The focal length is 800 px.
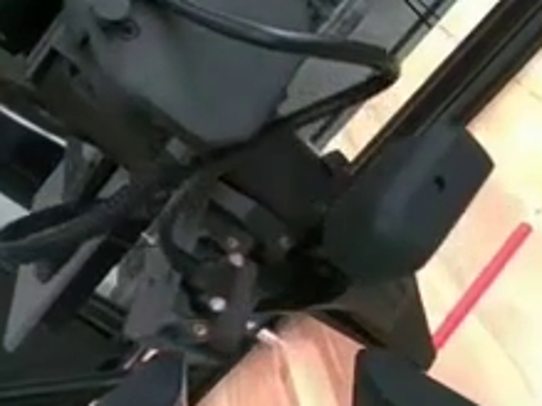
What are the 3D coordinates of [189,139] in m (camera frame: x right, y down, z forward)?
(-0.029, -0.022, 0.284)

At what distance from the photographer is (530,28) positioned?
663mm

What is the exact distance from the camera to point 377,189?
0.296m

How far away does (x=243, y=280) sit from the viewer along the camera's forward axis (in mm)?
315

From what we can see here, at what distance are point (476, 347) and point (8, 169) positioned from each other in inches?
133.77

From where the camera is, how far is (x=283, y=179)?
0.317 m

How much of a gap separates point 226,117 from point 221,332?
84mm

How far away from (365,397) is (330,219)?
21.8 centimetres

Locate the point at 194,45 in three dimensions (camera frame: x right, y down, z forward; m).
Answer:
(-0.028, -0.055, 0.284)

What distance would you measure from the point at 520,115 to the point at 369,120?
0.217 meters

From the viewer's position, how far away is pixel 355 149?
0.803 meters

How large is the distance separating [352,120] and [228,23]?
0.582 metres

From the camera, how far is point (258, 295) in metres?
0.332

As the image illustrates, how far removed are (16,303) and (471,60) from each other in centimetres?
87.6

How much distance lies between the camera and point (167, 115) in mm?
279

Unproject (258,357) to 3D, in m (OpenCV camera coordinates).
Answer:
(-0.012, 0.137, 0.704)

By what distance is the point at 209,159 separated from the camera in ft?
0.971

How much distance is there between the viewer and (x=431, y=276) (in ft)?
1.924
